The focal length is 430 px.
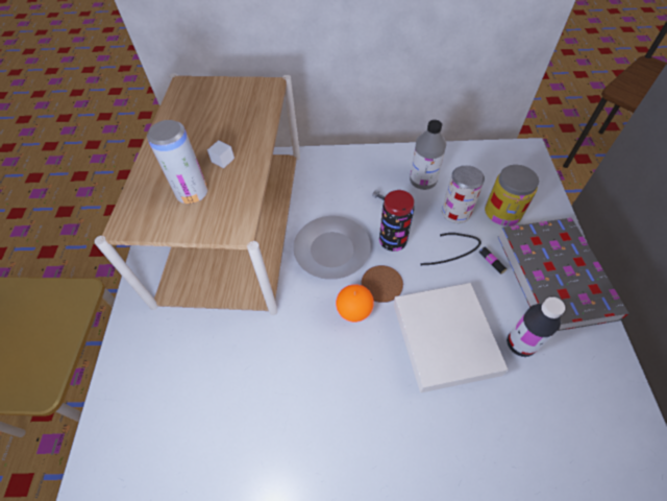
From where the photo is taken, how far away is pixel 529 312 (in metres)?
0.712

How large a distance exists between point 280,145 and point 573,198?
1.635 meters

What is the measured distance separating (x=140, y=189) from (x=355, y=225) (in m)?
0.437

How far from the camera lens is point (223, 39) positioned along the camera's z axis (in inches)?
39.85

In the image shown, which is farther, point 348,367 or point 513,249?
point 513,249

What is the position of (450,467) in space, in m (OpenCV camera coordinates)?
(0.188, 0.346, 0.688)

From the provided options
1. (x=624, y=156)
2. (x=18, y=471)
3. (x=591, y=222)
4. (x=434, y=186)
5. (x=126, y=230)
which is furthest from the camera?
(x=18, y=471)

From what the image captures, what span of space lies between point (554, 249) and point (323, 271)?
47.4 centimetres

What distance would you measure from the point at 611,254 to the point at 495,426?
71.8 cm

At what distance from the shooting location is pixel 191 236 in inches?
26.51

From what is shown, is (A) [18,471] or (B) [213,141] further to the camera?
(A) [18,471]

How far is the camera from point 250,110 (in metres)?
0.842

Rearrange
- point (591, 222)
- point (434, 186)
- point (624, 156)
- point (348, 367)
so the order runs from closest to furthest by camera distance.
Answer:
point (348, 367), point (434, 186), point (624, 156), point (591, 222)

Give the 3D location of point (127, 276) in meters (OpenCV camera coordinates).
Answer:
(-0.359, 0.045, 0.750)

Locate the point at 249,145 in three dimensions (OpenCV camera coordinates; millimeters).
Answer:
(-153, -192, 786)

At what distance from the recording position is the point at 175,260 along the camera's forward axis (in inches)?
35.86

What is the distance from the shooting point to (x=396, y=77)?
110.8 centimetres

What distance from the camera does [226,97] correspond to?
866 millimetres

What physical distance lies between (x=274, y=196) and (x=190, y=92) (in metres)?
0.281

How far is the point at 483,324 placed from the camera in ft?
2.581

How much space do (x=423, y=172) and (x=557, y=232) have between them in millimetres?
307

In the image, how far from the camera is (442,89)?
113.9cm

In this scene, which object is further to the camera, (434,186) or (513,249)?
(434,186)
